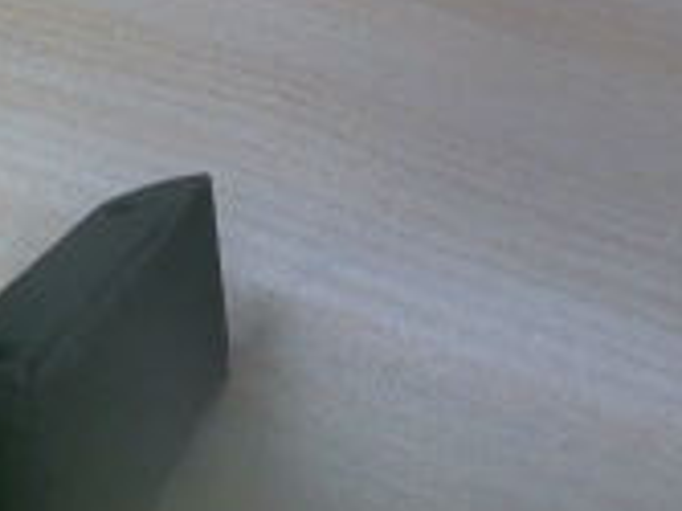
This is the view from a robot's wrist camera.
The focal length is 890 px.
Quick sanity check: the spot at pixel 414,263 more than 2 inches out from the camera? (yes/no)
Yes
Which of the spot at pixel 275,42 and the spot at pixel 586,345 is at the greater distance from the camera?
spot at pixel 275,42
In terms of depth, which comes first from the camera: the spot at pixel 198,210 or the spot at pixel 222,38?
spot at pixel 198,210
At what distance from the camera does the spot at pixel 573,26 appear (inches)? Digits only.
4.7
Next, the distance between the spot at pixel 675,104 and the spot at pixel 222,38. Report lengths in inches. Digits only.
2.5
Please report the distance between the lens and the spot at pixel 675,104. Report lengths in inches. Digits only.
4.4
